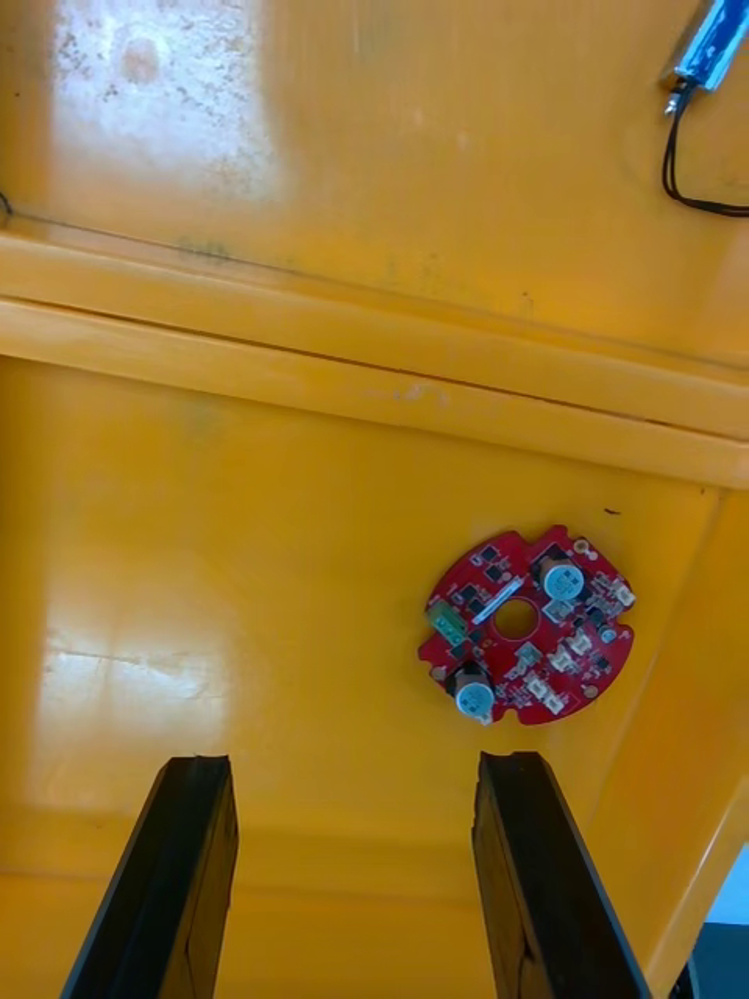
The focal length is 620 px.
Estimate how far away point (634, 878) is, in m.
0.284
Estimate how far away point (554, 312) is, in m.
0.235
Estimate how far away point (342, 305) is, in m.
0.168
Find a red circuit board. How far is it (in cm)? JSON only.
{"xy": [570, 653], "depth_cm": 27.0}
